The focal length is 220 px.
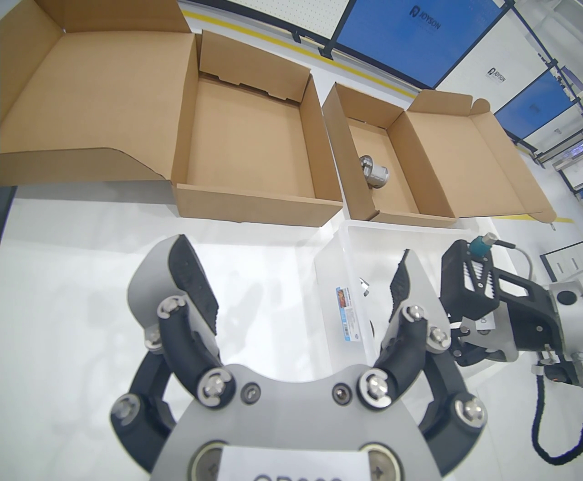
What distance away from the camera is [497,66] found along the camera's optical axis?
1.99m

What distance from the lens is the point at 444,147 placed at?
1.576 feet

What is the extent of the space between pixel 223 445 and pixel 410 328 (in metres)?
0.07

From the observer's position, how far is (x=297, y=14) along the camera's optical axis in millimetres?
1297

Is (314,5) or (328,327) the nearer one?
(328,327)

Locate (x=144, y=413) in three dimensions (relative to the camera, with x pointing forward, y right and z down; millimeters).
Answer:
(63, -45, 53)

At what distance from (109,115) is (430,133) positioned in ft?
1.99

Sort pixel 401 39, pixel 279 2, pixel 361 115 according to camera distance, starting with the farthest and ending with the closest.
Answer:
pixel 401 39 > pixel 279 2 > pixel 361 115

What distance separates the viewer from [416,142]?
478 mm

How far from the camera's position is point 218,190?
0.785ft

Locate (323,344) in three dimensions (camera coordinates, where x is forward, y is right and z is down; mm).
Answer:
(286, 46, 136)

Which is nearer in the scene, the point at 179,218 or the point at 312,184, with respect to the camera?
the point at 179,218

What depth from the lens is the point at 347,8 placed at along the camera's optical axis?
1.37 meters

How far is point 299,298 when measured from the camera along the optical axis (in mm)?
298

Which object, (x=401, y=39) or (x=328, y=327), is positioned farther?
(x=401, y=39)

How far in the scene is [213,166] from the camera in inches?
13.02

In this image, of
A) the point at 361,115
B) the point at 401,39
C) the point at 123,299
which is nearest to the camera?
the point at 123,299

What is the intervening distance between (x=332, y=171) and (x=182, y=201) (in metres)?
0.21

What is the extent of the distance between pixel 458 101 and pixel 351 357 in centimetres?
65.4

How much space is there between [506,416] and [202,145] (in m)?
0.70

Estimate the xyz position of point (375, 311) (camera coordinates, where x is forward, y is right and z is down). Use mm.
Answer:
(346, 139, 112)

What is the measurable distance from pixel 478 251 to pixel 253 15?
1735mm

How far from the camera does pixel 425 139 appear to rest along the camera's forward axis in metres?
0.48
